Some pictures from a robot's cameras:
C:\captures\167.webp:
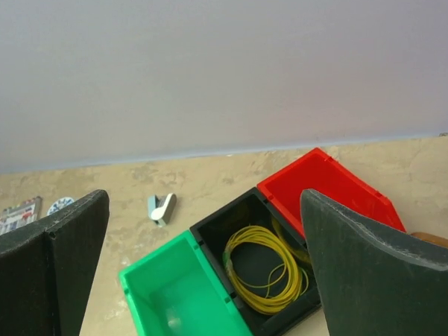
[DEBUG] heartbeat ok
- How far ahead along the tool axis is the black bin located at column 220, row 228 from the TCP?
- 6.0 in
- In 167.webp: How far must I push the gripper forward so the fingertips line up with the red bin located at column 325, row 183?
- 8.9 in
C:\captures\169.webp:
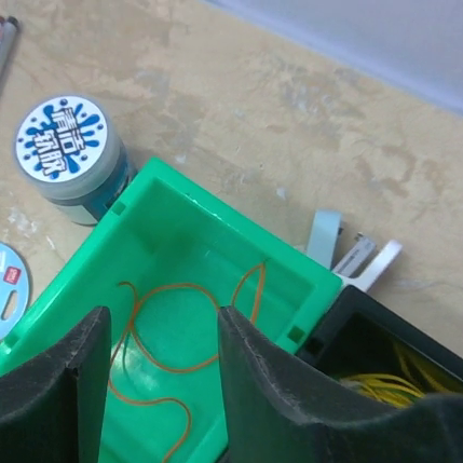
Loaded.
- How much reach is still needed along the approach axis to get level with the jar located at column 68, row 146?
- 5.8 in
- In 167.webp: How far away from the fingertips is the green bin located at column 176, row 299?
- 15.7 in
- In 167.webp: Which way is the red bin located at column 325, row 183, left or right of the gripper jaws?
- right
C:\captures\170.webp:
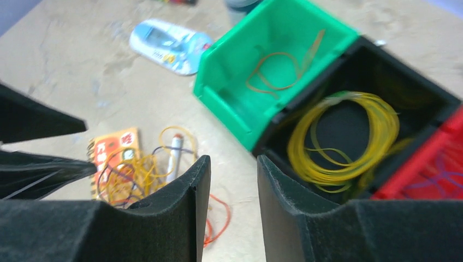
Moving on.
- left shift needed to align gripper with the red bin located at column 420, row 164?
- no
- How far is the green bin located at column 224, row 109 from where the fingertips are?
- 6.4 in
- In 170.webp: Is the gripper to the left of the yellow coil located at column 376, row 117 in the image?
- yes
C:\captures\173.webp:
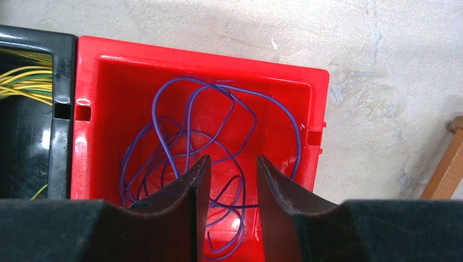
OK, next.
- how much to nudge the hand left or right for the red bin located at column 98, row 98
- left 2.4 in
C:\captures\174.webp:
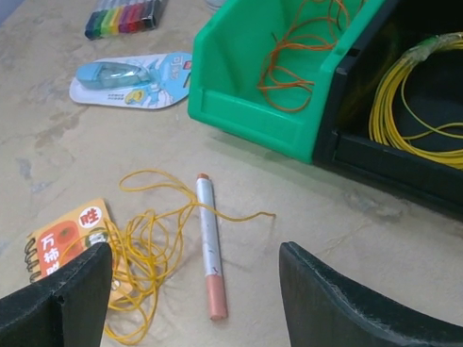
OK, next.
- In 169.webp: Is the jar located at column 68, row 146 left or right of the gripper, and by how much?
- left 2.3 in
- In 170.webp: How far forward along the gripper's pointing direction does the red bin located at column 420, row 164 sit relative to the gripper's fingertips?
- 1.2 in
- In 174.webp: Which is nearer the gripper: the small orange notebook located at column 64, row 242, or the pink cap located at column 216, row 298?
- the pink cap
